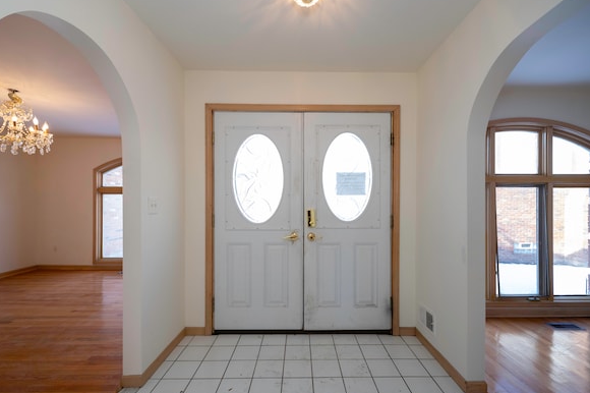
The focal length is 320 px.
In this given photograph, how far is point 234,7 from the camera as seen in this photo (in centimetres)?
227

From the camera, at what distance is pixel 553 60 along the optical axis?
3081mm

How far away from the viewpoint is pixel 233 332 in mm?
3280

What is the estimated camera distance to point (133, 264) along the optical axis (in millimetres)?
2343

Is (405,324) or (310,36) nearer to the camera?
(310,36)

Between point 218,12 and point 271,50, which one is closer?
point 218,12

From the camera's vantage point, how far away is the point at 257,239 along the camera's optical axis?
3.30 meters

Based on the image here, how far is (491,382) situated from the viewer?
2.41 m

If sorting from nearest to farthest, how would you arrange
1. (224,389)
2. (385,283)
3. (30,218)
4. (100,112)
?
(224,389) < (385,283) < (100,112) < (30,218)

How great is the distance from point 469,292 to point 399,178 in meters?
1.35

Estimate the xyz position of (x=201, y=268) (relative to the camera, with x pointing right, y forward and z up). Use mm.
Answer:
(-931, 3269, -721)

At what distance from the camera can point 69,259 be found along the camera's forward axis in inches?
268

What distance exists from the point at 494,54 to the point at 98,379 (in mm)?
3637

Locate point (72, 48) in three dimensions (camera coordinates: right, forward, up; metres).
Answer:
(-1.93, 2.89, 1.28)

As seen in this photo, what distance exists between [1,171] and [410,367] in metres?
7.59

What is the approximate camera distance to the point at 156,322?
2.61 m

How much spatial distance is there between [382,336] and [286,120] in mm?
2383

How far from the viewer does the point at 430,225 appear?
9.61 feet

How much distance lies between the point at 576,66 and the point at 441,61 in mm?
1651

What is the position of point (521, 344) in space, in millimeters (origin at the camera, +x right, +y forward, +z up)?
(2197, 3078, -1437)

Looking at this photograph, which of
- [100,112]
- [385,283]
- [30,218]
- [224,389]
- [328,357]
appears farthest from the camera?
[30,218]

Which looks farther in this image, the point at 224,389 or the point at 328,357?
the point at 328,357

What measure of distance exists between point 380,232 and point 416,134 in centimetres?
106
